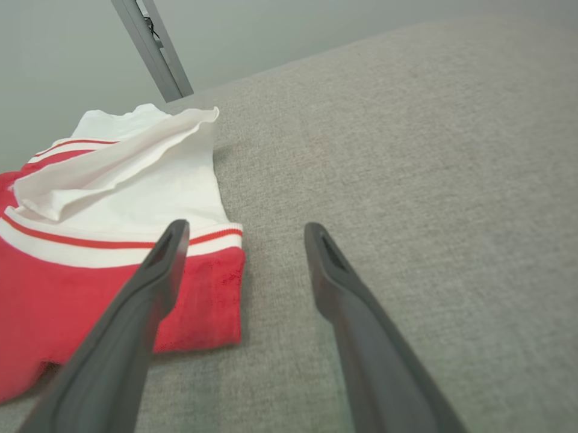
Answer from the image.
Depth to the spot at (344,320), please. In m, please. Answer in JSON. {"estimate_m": 0.076}
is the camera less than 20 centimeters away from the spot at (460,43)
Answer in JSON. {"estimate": false}
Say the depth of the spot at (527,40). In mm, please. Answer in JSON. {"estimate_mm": 238}
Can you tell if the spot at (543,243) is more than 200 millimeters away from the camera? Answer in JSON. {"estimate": false}
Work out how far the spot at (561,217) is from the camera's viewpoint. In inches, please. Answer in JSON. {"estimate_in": 5.2}
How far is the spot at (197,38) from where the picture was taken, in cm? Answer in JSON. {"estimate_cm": 51.7}
